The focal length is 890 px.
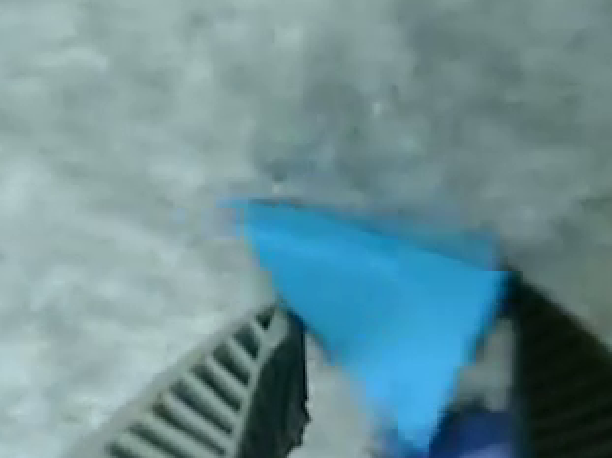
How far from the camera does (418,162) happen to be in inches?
3.59

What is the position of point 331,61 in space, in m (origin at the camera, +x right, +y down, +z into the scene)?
(0.002, -0.016, 0.083)

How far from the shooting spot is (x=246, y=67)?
85mm

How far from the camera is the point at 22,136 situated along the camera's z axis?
0.318 feet

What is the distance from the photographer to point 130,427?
0.315 feet

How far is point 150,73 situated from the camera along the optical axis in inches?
3.42

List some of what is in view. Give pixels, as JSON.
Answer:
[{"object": "blue triangle", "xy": [367, 291]}]

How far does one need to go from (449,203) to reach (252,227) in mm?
22

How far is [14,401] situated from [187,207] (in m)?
0.06

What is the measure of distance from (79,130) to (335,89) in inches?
1.09

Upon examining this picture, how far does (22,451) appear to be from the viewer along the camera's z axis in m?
0.15

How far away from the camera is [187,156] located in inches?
3.71

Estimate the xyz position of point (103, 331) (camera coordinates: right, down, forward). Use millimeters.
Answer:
(-26, 13, 121)

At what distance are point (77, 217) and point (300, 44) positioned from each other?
3.7cm

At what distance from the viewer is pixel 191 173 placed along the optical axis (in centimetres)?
9.6
